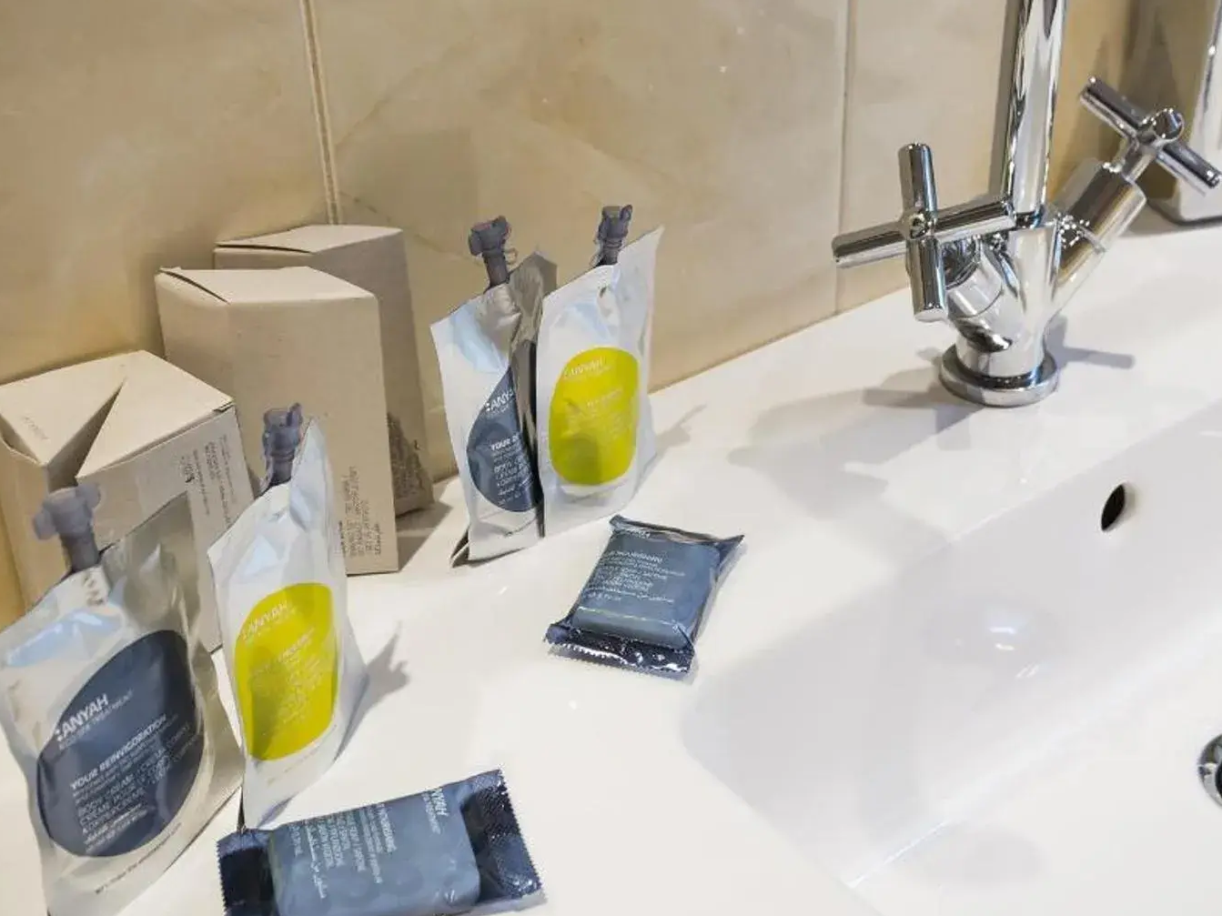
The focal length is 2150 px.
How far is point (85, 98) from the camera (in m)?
0.60
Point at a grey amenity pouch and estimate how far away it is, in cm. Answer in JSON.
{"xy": [115, 721], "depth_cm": 52.7}
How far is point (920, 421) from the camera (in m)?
0.76
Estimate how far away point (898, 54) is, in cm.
80.8
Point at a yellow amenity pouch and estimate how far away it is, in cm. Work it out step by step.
Pixel: (289, 621)
Opposite edges: (266, 821), (294, 407)
Apparent size = sqrt((294 - 266)**2 + (821 - 407)**2) = 415 px
True size ~ 10.8 cm
Depth = focal length * true size / apparent size = 2150 * 10.8 / 415 = 56.0 cm
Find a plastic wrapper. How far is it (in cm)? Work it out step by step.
Pixel: (373, 872)
Opposite edges: (222, 910), (520, 835)
Apparent size = sqrt((520 - 222)**2 + (910 - 835)**2) = 307 px
True size ~ 7.8 cm
Depth = focal length * true size / apparent size = 2150 * 7.8 / 307 = 54.6 cm
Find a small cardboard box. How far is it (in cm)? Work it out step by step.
Pixel: (292, 369)
Opposite edges: (217, 272), (397, 569)
Apparent size = sqrt((397 - 217)**2 + (569 - 272)**2) = 347 px
True size ~ 10.0 cm
Depth = focal length * true size / apparent size = 2150 * 10.0 / 347 = 62.0 cm
